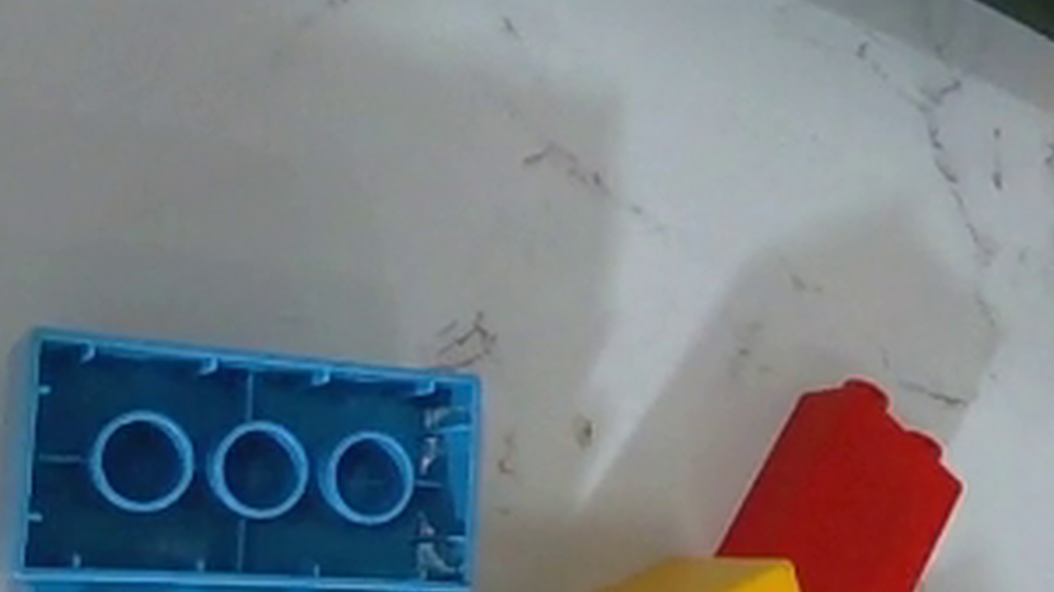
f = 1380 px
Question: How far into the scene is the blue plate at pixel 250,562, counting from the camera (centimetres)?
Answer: around 18.9 cm

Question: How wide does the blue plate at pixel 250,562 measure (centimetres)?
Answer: around 3.0 cm

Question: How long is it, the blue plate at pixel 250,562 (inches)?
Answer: around 2.5 in

